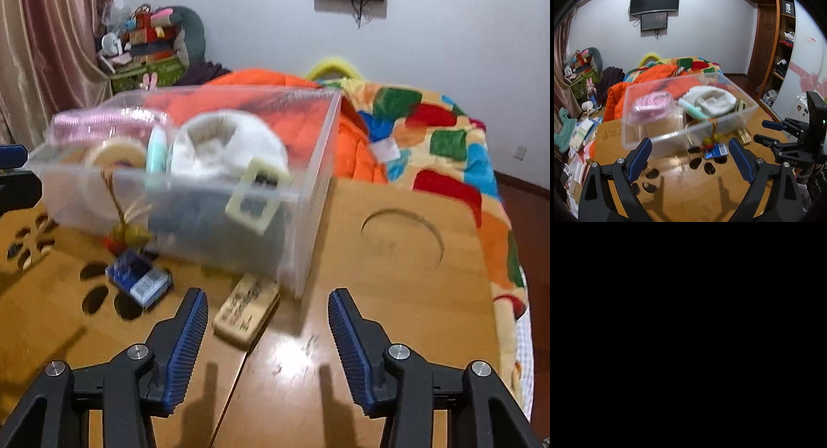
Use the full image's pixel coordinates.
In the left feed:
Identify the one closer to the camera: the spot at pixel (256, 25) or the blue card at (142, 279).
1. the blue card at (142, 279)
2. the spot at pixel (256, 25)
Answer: 1
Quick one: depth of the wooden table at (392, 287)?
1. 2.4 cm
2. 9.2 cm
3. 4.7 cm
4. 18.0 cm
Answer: 4
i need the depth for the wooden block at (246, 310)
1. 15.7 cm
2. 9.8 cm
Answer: 1
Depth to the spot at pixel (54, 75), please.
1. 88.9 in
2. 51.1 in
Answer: 2
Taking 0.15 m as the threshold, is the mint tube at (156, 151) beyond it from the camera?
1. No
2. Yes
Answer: 2
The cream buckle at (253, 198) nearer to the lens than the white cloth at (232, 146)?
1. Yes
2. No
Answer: 1
